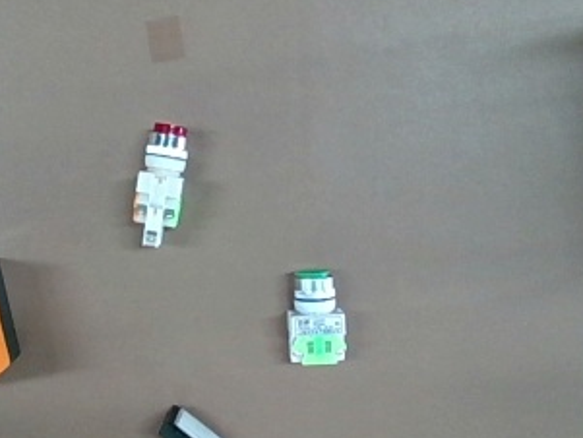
Question: Report the depth value at the spot at pixel column 88, row 351.
Answer: The spot at pixel column 88, row 351 lies at roughly 52.9 centimeters from the camera.

Question: Find the distance between the spot at pixel column 508, row 72 and the camera.
Answer: Looking through the camera, the spot at pixel column 508, row 72 is about 55.0 centimeters away.

Question: the depth at the spot at pixel column 107, row 144?
Answer: The spot at pixel column 107, row 144 lies at roughly 52.3 centimeters from the camera.

Question: For this image, determine the depth of the spot at pixel column 6, row 41.
Answer: The camera is separated from the spot at pixel column 6, row 41 by 51.2 centimeters.

Question: I want to know how far the spot at pixel column 337, row 218 is from the camera.
Answer: From the look of it, the spot at pixel column 337, row 218 is 54.3 centimeters from the camera.

Question: Is the spot at pixel column 256, row 181 nearer than 100 centimeters to the camera or not? Answer yes or no.
Answer: Yes.

